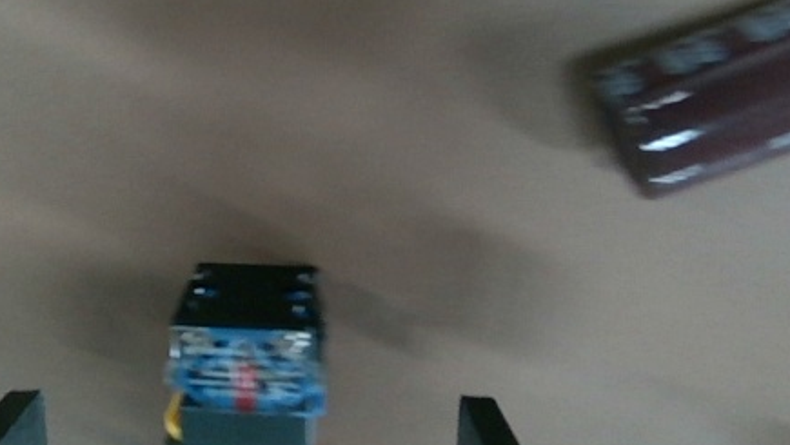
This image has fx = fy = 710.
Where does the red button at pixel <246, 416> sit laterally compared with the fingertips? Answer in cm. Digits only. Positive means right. -0.3
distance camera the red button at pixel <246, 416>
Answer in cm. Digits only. 16.8
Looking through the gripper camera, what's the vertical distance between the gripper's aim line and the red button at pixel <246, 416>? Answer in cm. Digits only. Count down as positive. +0.4
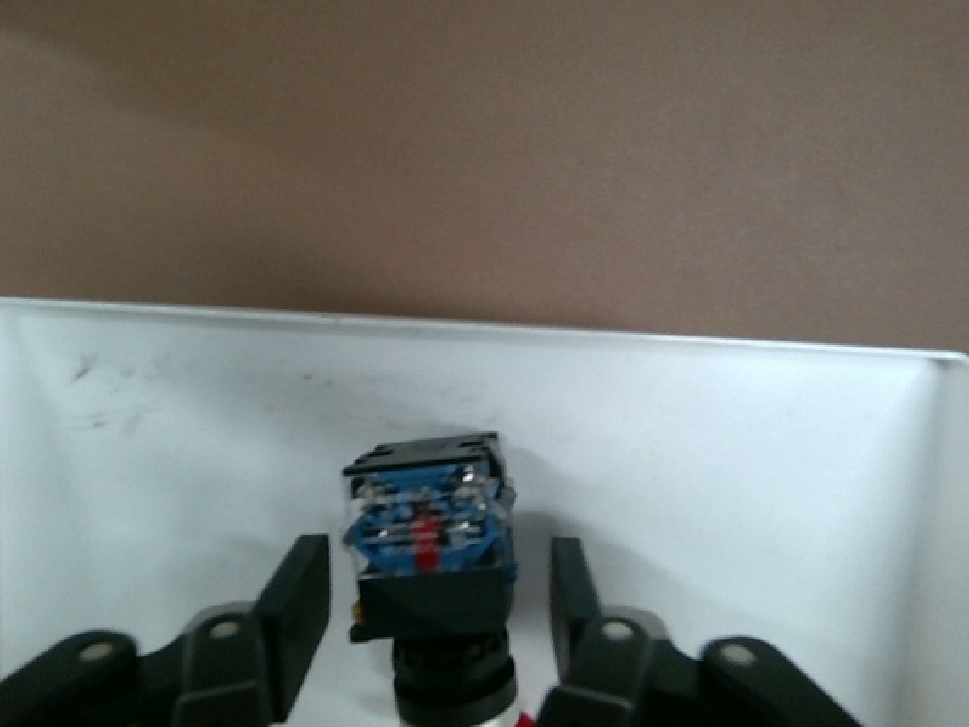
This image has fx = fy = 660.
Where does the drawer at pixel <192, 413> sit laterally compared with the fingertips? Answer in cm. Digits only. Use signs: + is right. -8.7
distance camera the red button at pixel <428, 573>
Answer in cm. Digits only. 15.4
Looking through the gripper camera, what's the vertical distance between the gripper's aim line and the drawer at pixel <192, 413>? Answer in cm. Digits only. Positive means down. -2.5
